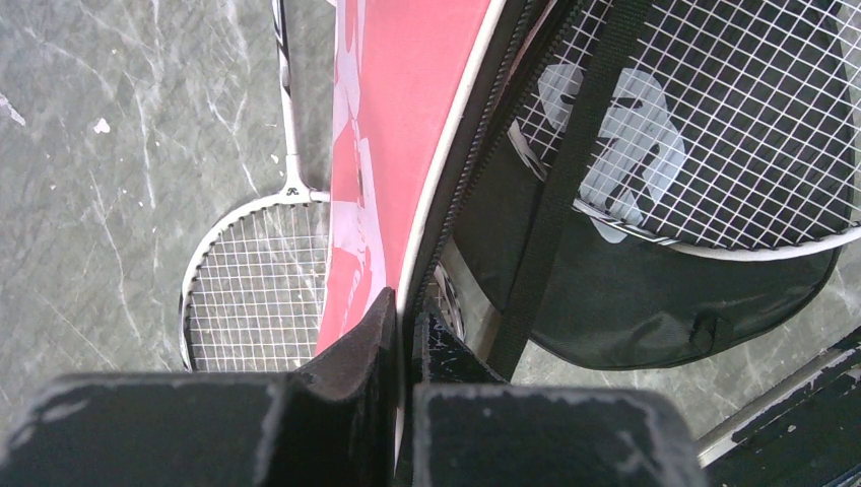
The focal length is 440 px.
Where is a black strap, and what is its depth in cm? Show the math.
Position in the image: (581, 136)
Edge pixels: (547, 178), (578, 189)
Apparent span = √((578 - 547)² + (189 - 178)²) = 33 px
Actual span ≈ 1.9 cm
Distance = focal length · actual span / apparent span = 440 · 1.9 / 33 = 25.3 cm
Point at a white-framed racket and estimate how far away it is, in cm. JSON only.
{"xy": [252, 299], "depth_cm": 31.1}
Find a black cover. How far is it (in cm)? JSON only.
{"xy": [647, 306], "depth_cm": 25.2}
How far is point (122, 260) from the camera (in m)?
0.324
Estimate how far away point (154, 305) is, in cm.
32.5
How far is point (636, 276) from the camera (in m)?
0.254
